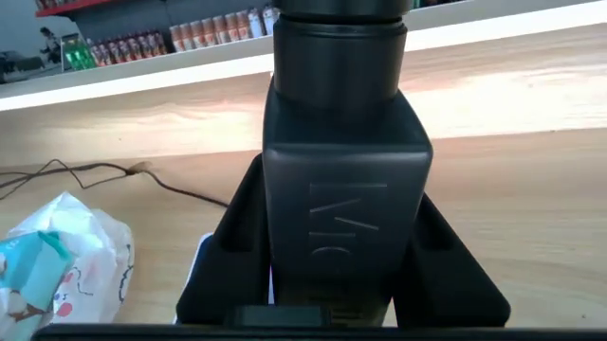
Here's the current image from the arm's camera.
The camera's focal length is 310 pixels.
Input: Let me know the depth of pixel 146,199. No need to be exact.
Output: 46 centimetres
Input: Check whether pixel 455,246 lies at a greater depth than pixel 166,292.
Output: No
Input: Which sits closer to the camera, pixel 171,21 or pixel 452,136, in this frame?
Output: Pixel 452,136
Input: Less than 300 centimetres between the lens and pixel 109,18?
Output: Yes
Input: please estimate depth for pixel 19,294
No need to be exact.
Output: 31 centimetres
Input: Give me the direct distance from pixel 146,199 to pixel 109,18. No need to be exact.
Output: 202 centimetres
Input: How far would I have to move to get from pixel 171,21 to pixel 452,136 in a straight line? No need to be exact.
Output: 197 centimetres
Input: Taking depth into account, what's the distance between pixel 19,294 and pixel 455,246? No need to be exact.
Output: 40 centimetres
